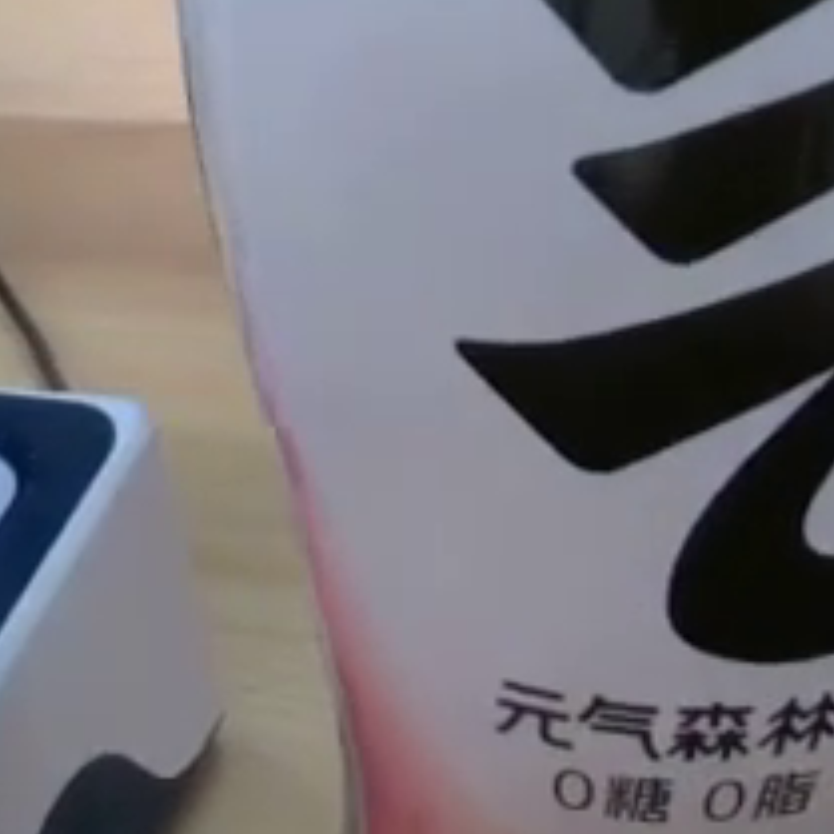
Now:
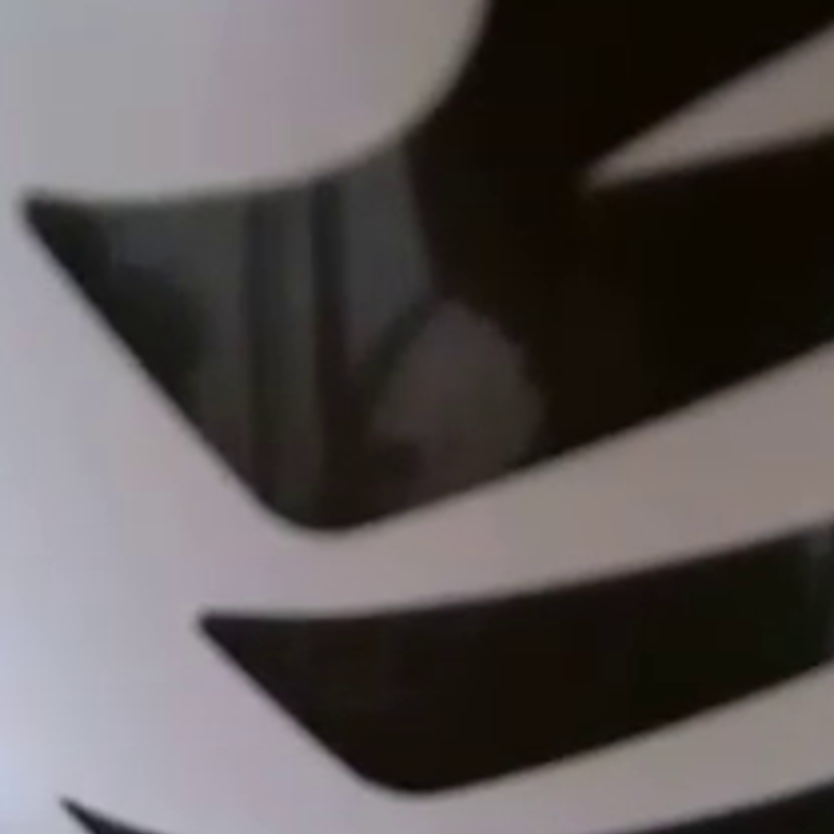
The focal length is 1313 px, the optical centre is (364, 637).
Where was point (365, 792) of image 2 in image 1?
moved
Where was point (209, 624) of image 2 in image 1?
moved
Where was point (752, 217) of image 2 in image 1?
out of view
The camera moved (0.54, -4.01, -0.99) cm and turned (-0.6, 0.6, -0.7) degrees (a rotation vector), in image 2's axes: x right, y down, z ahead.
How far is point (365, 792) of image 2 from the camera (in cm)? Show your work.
In image 1: it moved, so can't triangulate
Depth ≈ 5.5 cm
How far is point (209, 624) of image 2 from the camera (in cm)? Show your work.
In image 1: it moved, so can't triangulate
Depth ≈ 5.1 cm
